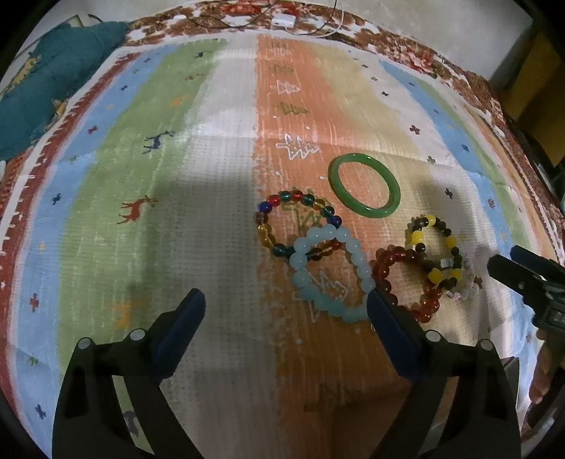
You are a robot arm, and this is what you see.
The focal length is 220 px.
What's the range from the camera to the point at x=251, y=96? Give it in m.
It's 0.230 meters away.

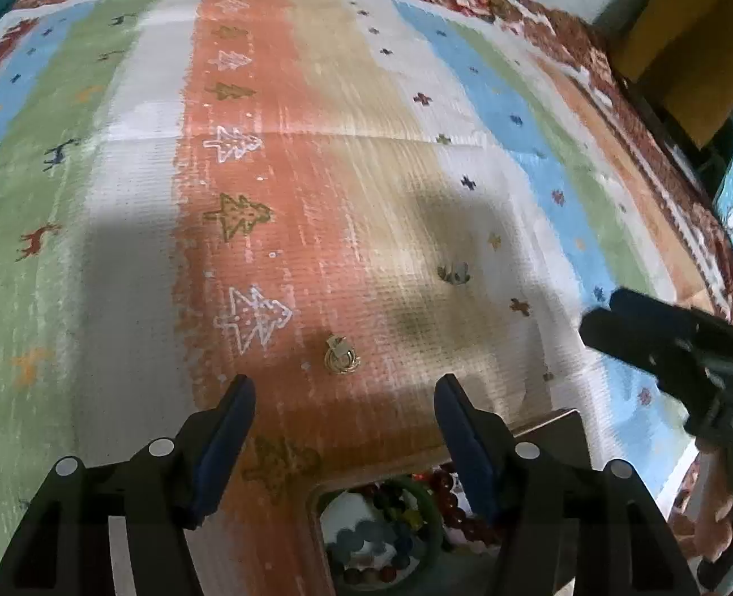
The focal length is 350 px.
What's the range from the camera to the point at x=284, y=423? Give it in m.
It's 0.166 meters away.

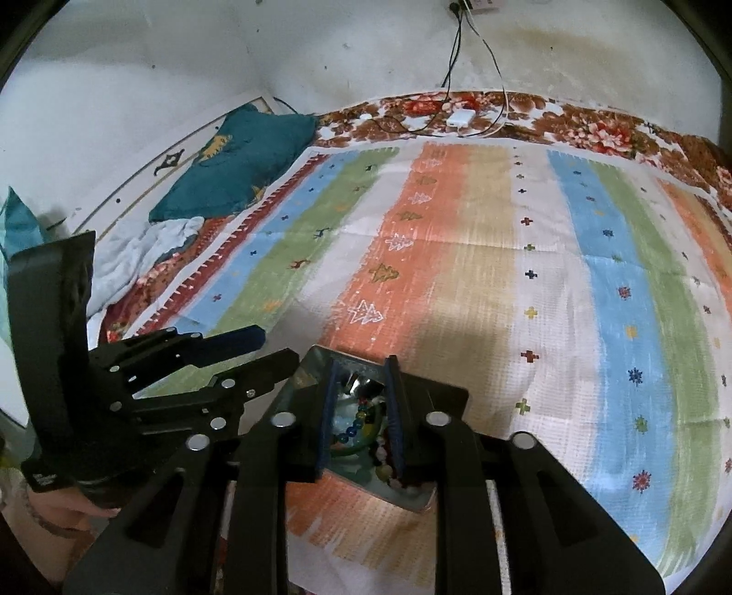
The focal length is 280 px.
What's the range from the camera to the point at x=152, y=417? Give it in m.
It's 0.089 meters away.

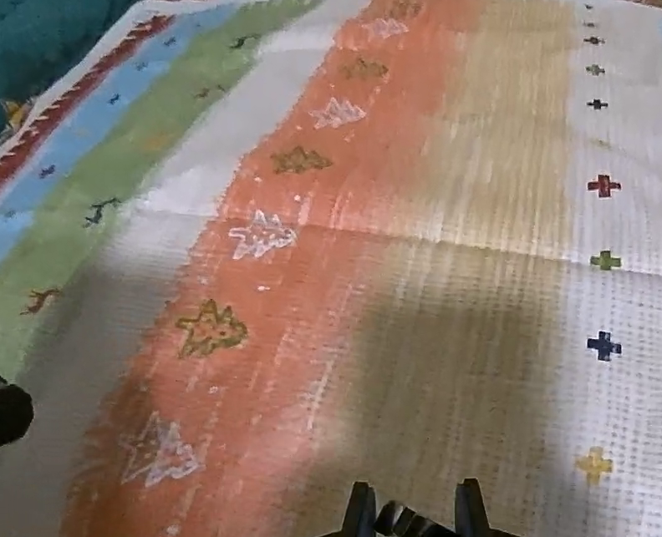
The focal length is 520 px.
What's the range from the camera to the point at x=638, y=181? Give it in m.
It's 0.278 meters away.

